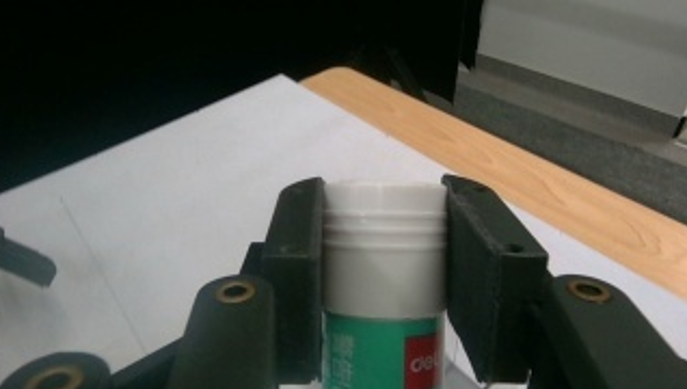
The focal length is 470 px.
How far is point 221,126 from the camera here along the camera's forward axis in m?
0.532

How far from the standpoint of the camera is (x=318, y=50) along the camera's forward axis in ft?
4.403

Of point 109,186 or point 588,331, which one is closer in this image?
point 588,331

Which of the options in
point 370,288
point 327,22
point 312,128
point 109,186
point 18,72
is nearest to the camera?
point 370,288

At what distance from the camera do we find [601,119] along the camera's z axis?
1618 millimetres

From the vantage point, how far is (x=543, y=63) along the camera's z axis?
172.8 centimetres

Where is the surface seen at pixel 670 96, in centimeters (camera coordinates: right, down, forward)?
(101.6, -30.5, 144.9)

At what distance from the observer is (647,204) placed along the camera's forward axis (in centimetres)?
132.5

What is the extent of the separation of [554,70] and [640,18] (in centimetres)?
33.2

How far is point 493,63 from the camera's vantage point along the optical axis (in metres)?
1.881

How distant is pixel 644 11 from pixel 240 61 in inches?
47.25

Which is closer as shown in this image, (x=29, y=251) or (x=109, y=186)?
(x=29, y=251)

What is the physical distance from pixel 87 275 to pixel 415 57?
133.9 centimetres

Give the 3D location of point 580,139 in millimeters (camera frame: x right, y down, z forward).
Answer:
(792, -185, 1571)

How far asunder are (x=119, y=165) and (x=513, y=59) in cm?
167.0

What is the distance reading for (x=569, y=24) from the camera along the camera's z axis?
5.208ft

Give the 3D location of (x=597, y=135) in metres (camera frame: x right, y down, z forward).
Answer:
(0.858, -0.201, 1.585)

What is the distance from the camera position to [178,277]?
1.215ft

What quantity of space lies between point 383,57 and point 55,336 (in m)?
1.387

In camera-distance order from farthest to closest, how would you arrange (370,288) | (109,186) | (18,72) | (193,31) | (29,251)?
(193,31) > (18,72) > (109,186) > (29,251) > (370,288)

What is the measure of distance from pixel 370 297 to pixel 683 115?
5.696 feet

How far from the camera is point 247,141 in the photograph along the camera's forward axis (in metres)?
0.507

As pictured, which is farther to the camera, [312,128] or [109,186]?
[312,128]
